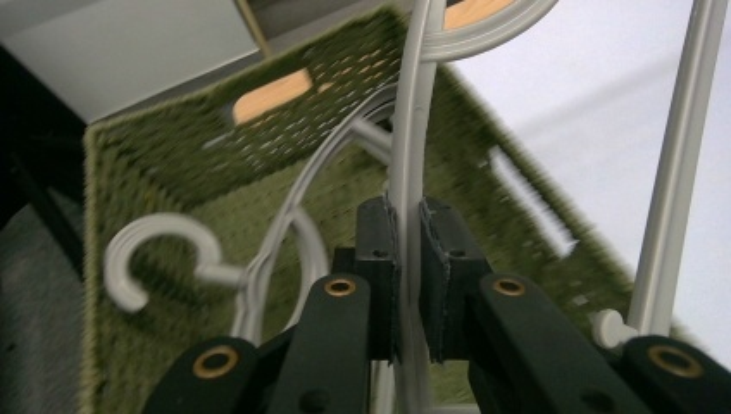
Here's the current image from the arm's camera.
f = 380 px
1. How far is the surface at x=299, y=126 from me, looking through this camera? Report lengths in centimeters. A rough figure will do.
Around 35cm
2. Compute the depth of the surface at x=538, y=87 in camera coordinates. Report lengths in centimeters. A rough figure will do.
Around 38cm
3. Estimate the camera's range to the surface at x=285, y=207. Report lengths in centimeters. A rough figure will do.
Around 28cm
4. Estimate, in the real 3D scene, the distance from the surface at x=452, y=371 to the surface at x=402, y=366. Report lengths in centimeters. A rough figure will do.
Around 19cm
5. Calculate the distance from the surface at x=326, y=57 to the surface at x=299, y=126. Report lengths in centimeters. A rough figure will do.
Around 7cm
6. The surface at x=452, y=371 — depth? Report lengths in centimeters. A rough figure will do.
Around 26cm
7. the depth at the surface at x=326, y=57? Report lengths in centimeters. A rough figure will do.
Around 31cm
8. Which is the more distant of the surface at x=402, y=366 and the surface at x=219, y=35?
The surface at x=219, y=35
